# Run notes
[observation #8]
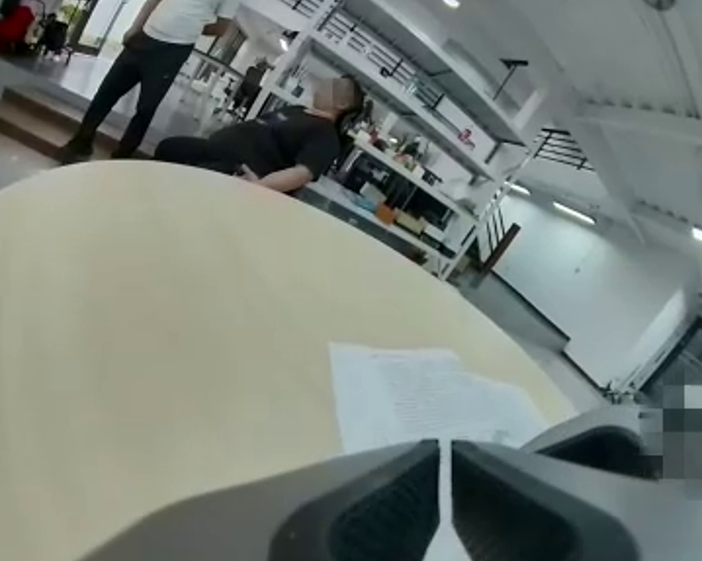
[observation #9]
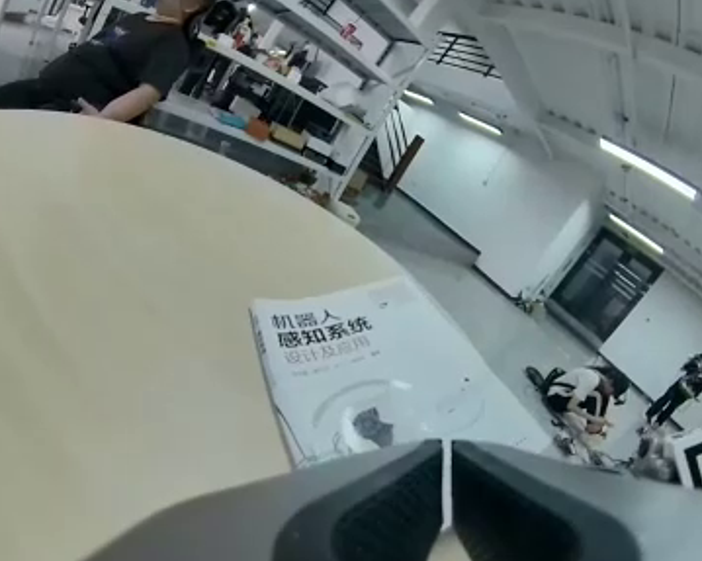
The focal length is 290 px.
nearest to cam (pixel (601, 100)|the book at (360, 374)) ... the book at (360, 374)
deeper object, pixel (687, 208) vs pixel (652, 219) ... pixel (652, 219)
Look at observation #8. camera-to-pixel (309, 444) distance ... 22 cm
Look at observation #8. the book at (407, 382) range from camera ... 34 cm
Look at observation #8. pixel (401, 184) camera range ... 450 cm
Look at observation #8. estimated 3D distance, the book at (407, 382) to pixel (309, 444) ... 16 cm
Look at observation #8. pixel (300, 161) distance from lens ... 140 cm
